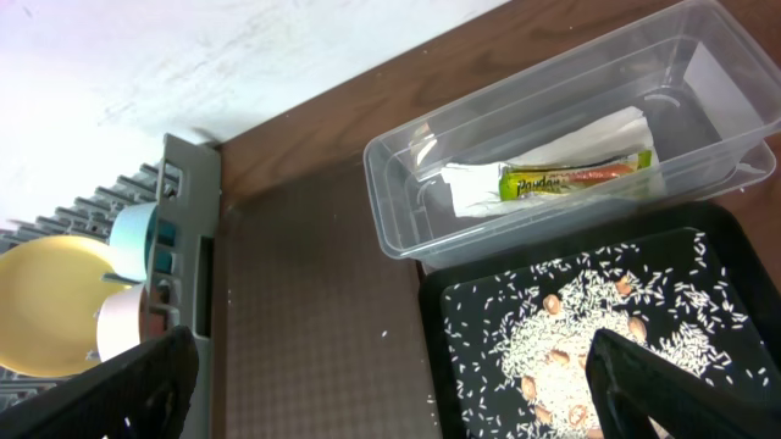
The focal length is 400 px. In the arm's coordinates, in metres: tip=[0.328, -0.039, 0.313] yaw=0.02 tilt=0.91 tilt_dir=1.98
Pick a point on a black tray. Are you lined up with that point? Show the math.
Black tray: at (701, 217)
Spot straight below the gripper: (539, 376)
Offset right in the image ≈ 0.150 m
Offset up in the image ≈ 0.127 m
Image right, in the arm's axes = (cos(yaw), sin(yaw)) = (cos(0.02), sin(0.02)) = (1.000, 0.020)
Image up, in the arm's axes = (-sin(yaw), cos(yaw)) = (-0.020, 1.000)
Move = offset right · image right + offset up · image up = 0.150 · (1.000, 0.020) + 0.127 · (-0.020, 1.000) = (0.147, 0.130) m
Goal = tip + move = (0.328, -0.039) + (0.147, 0.130) = (0.475, 0.091) m
Length of the move = √(0.147² + 0.130²) = 0.196 m
Lined up (within 0.02 m)? 0.196 ≥ 0.02, so no
